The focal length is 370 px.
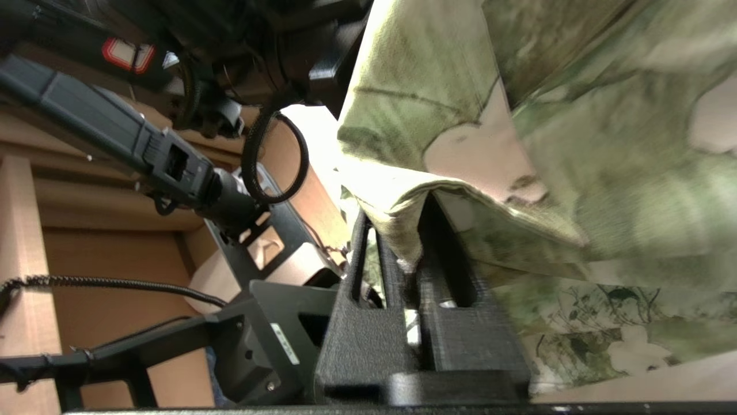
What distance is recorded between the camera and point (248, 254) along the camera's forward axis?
665 millimetres

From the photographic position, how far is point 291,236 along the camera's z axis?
638mm

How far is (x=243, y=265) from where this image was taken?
2.177 feet
